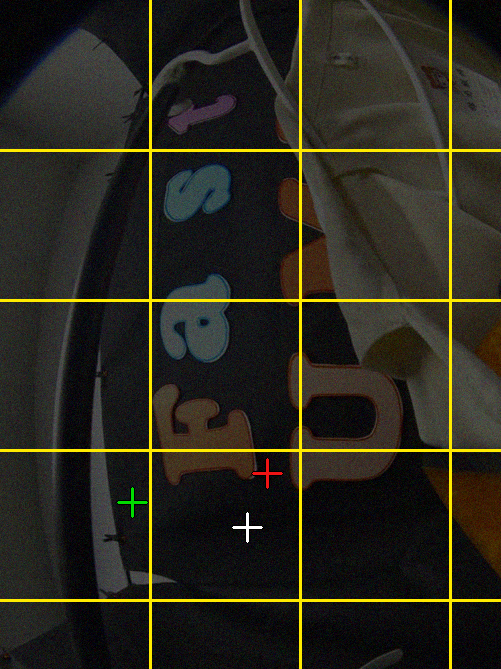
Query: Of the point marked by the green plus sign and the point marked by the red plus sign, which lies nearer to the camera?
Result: The point marked by the red plus sign.
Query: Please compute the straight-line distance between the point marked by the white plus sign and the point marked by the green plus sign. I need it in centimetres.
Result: 44.8 centimetres.
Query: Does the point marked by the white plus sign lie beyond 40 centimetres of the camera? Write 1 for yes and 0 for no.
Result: 1
